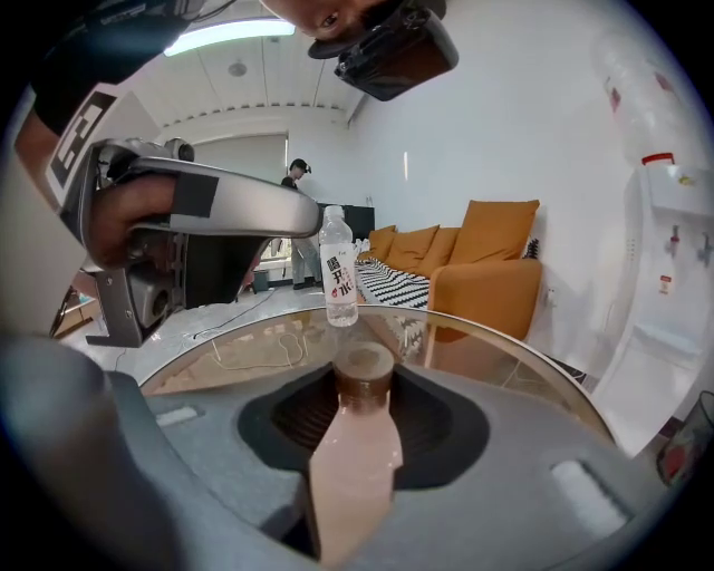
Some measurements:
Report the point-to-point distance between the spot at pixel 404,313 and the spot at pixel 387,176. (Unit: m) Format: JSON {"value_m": 1.89}
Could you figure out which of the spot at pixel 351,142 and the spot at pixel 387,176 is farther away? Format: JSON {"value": "spot at pixel 351,142"}
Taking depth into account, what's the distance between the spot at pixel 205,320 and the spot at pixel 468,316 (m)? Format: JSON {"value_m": 2.22}
